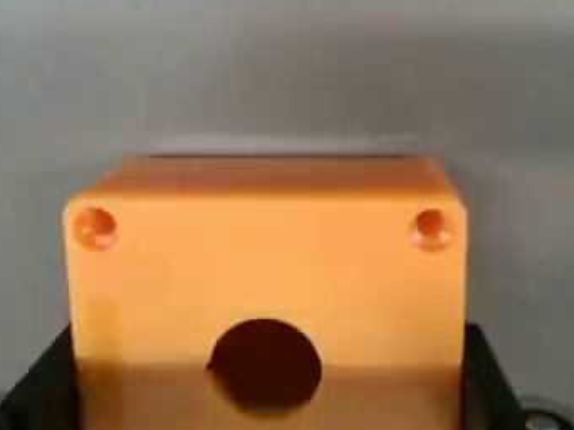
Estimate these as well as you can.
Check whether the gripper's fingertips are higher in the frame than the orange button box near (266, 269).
No.
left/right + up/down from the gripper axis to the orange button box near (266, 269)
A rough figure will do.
0 mm to the left and 28 mm up should do it.
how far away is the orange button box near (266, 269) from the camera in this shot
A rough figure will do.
122 mm, roughly.
